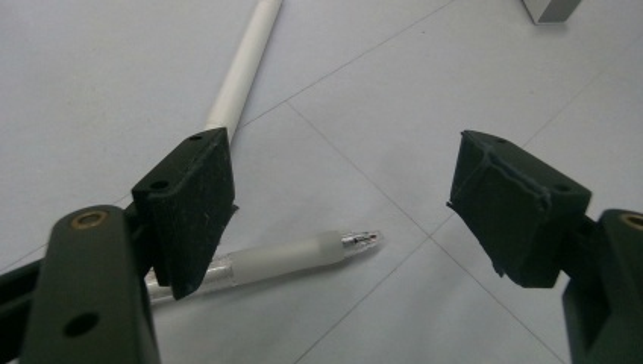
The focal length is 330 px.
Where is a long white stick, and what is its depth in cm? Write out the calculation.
Pixel: (226, 109)
Edge pixels: (232, 61), (255, 70)
Size in pixels = √((255 − 232)² + (70 − 61)²) = 25 px
Real size ≈ 1.2 cm
Depth = focal length × real size ÷ size in pixels = 330 × 1.2 ÷ 25 = 15.8 cm
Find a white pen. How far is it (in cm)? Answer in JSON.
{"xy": [254, 264], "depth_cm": 11.4}
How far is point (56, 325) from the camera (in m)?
0.047
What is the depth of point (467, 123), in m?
0.156
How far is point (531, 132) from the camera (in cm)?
15.3
